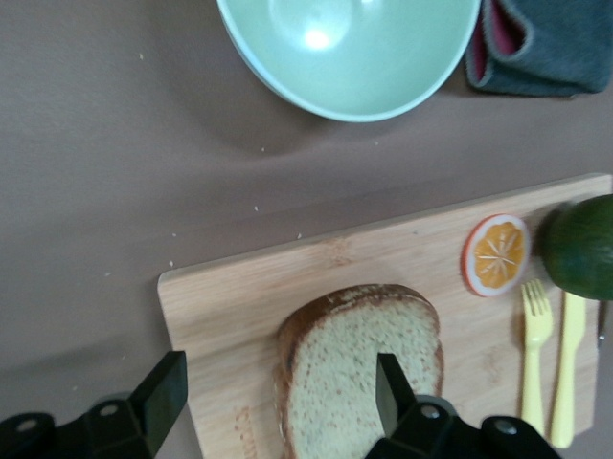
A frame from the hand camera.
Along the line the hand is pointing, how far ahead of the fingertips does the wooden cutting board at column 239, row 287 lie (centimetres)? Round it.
Along the tool axis, the wooden cutting board at column 239, row 287 sits beyond the tool tip by 4 centimeters.
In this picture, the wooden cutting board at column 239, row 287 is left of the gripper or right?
Relative to my fingers, the wooden cutting board at column 239, row 287 is on my left.
